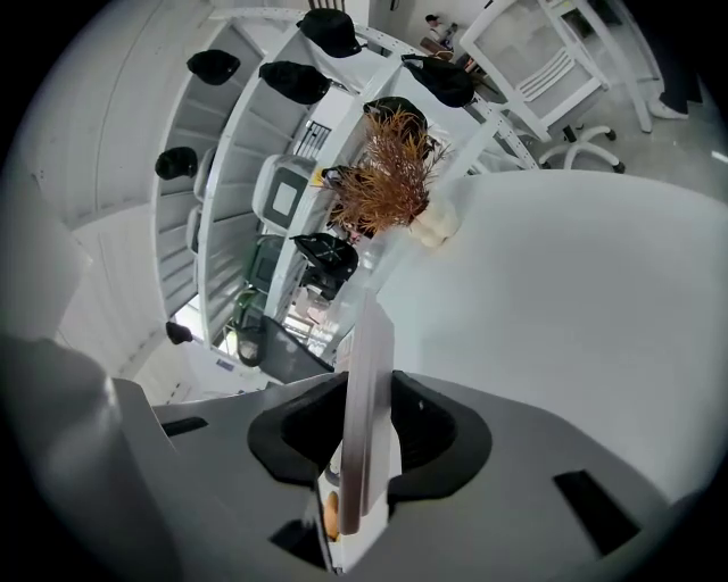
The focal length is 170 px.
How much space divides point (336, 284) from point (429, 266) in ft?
4.513

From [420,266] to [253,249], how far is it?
82.7cm

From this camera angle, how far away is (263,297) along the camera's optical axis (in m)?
0.958

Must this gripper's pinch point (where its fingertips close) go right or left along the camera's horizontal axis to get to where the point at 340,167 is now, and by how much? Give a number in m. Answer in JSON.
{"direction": "left", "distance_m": 0.087}

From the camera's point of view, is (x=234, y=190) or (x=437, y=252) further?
(x=234, y=190)

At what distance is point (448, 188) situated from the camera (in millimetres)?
414

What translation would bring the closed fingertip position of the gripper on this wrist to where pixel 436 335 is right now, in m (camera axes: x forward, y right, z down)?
(0.146, 0.111, 0.017)

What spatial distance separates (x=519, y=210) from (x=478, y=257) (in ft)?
0.305

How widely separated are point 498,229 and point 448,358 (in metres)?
0.204

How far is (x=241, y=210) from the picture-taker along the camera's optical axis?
814 mm

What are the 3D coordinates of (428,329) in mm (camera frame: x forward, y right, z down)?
(276, 99, 64)

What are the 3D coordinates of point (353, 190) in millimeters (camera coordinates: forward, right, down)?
(280, -29, -179)

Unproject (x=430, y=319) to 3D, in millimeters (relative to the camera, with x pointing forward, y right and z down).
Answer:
(281, 104, 50)

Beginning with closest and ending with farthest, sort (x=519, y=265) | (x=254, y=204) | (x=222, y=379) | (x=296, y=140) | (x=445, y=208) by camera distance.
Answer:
(x=519, y=265) < (x=445, y=208) < (x=254, y=204) < (x=296, y=140) < (x=222, y=379)

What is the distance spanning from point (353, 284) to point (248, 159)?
2.952 feet

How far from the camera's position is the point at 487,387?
0.476 feet

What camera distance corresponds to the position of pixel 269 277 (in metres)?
0.838

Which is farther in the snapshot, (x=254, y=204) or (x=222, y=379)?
(x=222, y=379)

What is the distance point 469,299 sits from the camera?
22.3cm

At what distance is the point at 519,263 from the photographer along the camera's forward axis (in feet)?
0.548

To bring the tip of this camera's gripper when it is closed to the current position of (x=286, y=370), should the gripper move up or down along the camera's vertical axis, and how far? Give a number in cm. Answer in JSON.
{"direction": "down", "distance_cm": 37.1}

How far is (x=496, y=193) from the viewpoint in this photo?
23.9 centimetres

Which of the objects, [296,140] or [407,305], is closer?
[407,305]

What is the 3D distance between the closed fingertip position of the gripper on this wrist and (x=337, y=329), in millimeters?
839

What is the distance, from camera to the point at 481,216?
0.848ft

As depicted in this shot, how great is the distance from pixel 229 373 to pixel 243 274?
3.297 meters

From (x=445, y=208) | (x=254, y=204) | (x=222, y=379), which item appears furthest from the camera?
(x=222, y=379)
